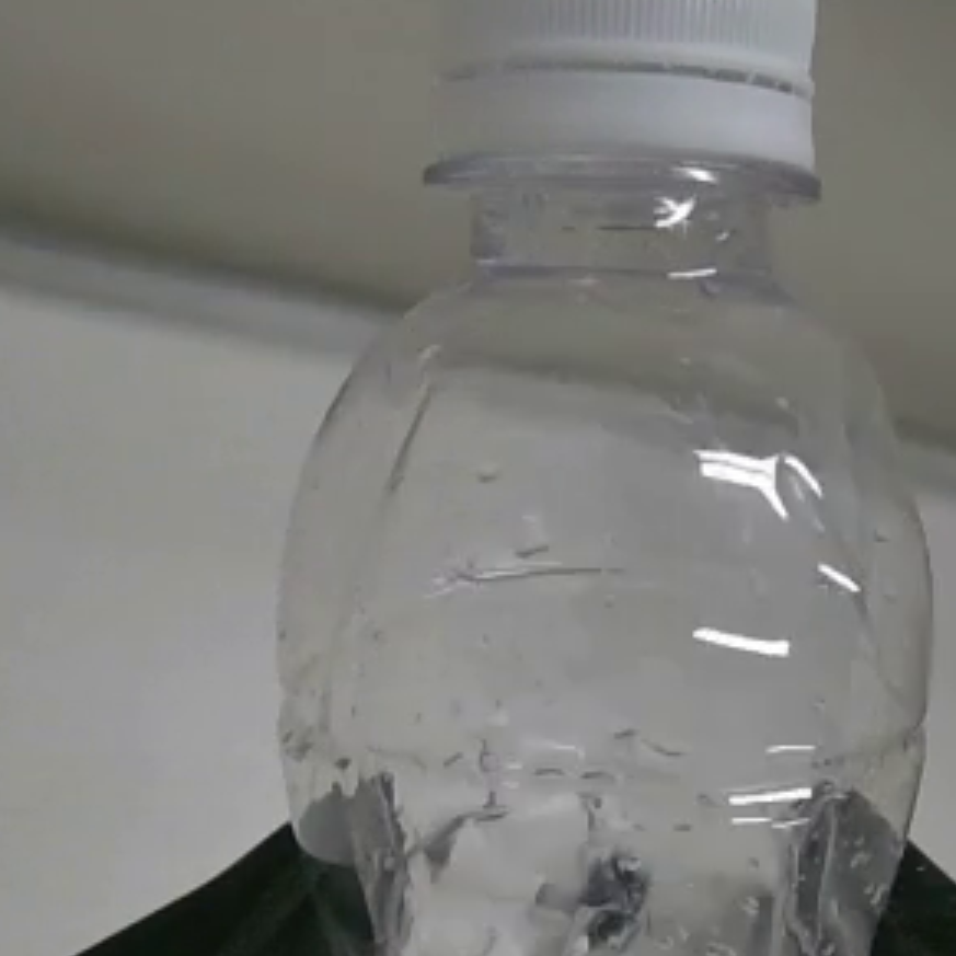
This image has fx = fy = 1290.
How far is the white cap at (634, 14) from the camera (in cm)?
10.0
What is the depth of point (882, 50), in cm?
52.0
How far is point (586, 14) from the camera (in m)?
0.093
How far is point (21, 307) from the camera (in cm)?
51.8
